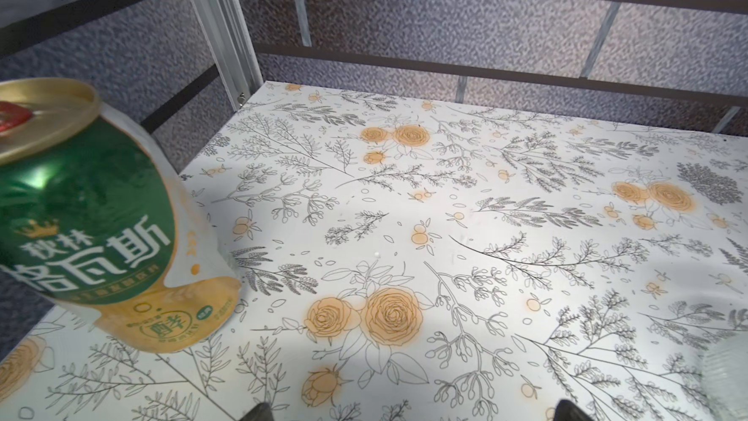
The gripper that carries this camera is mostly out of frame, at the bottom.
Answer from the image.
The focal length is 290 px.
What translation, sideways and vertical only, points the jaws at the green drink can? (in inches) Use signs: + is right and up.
-4, 2

